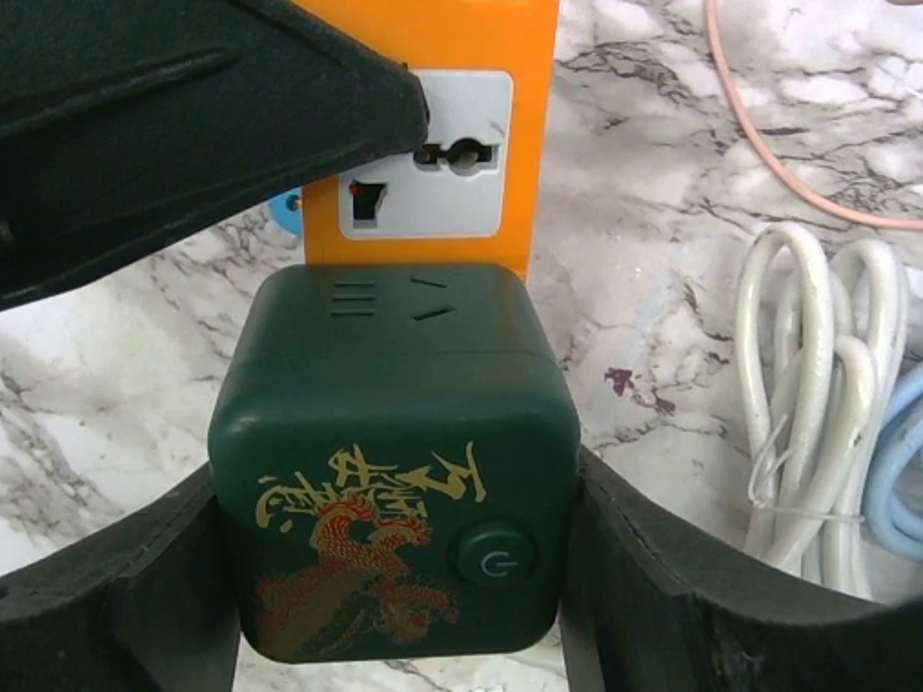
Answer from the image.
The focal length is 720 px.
In the wrist camera image, which vertical direction is the dark green cube plug from the white power strip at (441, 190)? Reply with down or up.
down
Does the dark green cube plug have a width below 11 cm?
yes
